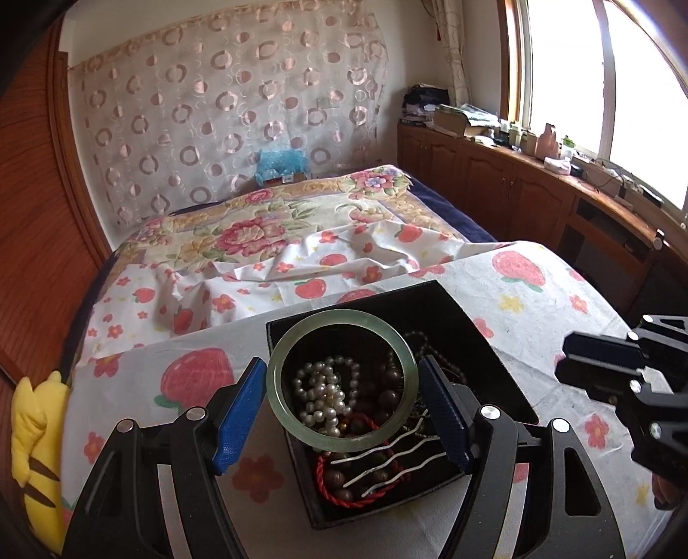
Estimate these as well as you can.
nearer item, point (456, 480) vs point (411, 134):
Point (456, 480)
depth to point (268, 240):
89 centimetres
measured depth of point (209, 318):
52 centimetres
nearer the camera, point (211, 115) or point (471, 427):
Point (471, 427)
